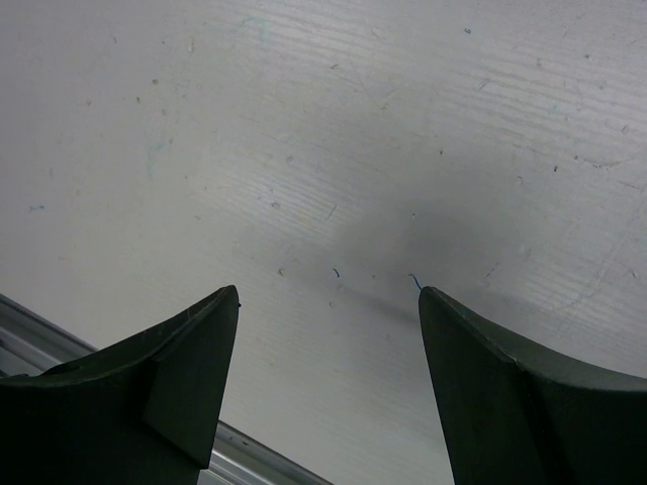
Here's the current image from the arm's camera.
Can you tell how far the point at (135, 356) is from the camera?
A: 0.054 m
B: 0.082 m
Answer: B: 0.082 m
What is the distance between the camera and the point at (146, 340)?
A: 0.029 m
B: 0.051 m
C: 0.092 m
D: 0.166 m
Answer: C: 0.092 m
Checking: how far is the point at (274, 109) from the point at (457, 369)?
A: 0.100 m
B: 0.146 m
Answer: B: 0.146 m
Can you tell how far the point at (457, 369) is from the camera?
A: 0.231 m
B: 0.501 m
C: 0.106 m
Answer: C: 0.106 m
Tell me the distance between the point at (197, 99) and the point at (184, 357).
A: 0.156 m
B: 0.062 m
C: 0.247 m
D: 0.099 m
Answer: A: 0.156 m
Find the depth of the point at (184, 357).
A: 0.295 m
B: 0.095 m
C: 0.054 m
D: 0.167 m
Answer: B: 0.095 m
